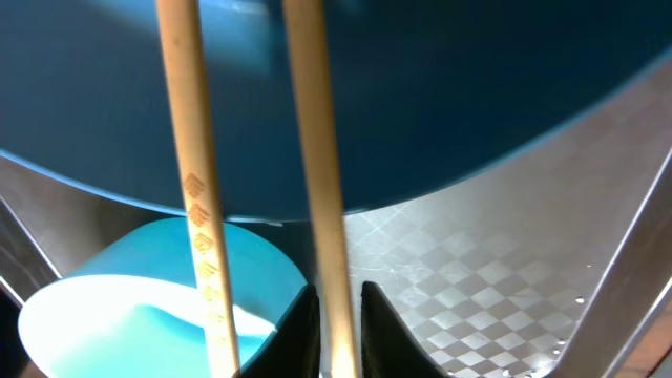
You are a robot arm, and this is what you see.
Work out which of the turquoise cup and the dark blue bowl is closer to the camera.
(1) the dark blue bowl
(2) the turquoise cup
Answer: (1)
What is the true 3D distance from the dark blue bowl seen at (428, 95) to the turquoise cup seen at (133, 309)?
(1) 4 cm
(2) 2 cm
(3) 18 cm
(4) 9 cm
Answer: (3)
